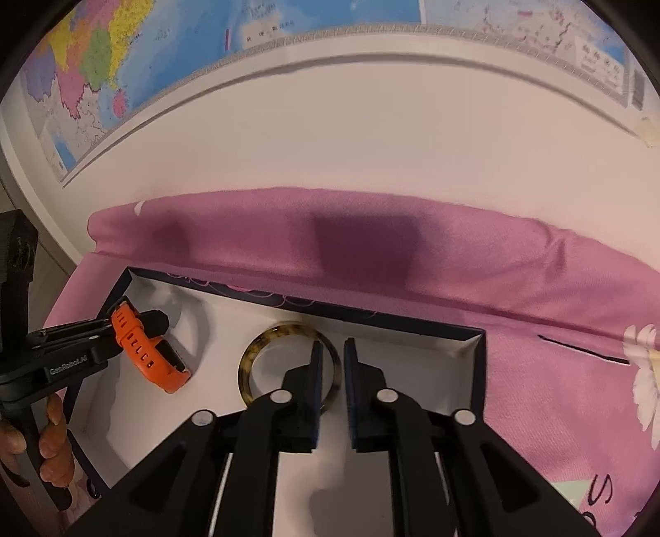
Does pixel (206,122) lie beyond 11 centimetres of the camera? yes
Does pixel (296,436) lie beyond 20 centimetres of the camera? no
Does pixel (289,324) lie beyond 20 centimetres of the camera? no
